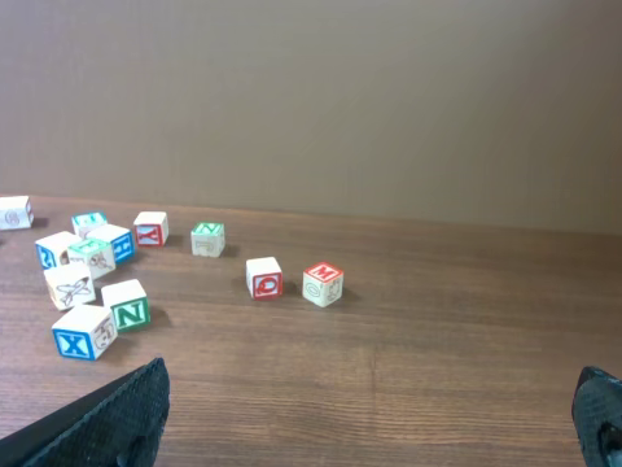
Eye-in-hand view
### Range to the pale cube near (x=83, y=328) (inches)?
12.5 in

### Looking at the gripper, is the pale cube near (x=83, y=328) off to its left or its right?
Left

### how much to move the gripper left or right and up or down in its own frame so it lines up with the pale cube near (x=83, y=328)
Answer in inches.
8.7 in to the left / 5.1 in down

